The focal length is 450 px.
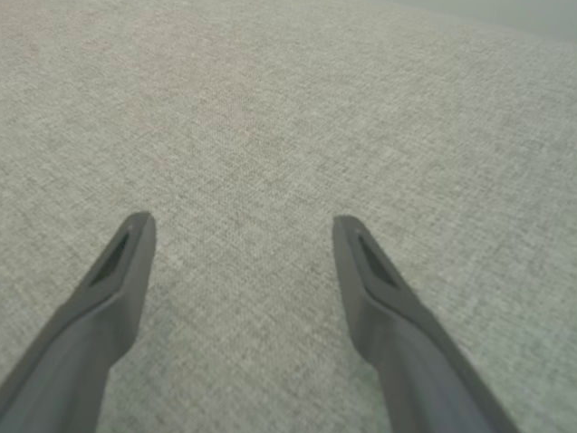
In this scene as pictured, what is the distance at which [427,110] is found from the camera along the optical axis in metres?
0.174

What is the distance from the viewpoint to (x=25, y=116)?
169 millimetres

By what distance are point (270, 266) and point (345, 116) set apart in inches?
3.03

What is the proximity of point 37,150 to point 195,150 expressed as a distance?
0.196ft

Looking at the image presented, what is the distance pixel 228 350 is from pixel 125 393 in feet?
0.078

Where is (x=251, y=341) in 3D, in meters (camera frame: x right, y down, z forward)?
(-0.009, 0.028, 0.102)

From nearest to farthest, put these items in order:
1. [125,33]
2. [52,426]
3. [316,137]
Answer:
1. [52,426]
2. [316,137]
3. [125,33]

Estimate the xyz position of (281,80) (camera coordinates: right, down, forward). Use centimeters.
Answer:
(-0.3, -5.8, 19.0)

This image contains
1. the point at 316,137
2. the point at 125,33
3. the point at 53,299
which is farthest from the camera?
the point at 125,33

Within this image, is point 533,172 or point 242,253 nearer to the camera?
point 242,253

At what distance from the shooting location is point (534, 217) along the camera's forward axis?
13.3 cm

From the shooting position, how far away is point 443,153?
15.3 cm

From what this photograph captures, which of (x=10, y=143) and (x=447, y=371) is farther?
(x=10, y=143)

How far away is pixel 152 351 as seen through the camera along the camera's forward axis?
100 mm

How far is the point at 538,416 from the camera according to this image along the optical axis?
0.094 metres

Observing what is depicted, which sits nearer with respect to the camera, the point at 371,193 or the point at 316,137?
the point at 371,193

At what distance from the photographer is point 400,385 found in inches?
2.98

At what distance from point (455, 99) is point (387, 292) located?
0.121m

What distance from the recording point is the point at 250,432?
0.089 m

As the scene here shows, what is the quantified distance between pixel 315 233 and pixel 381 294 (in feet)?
0.138

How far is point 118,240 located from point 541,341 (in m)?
0.094

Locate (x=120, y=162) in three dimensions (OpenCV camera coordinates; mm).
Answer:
(-57, -18, 146)

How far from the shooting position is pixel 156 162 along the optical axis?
0.146 m
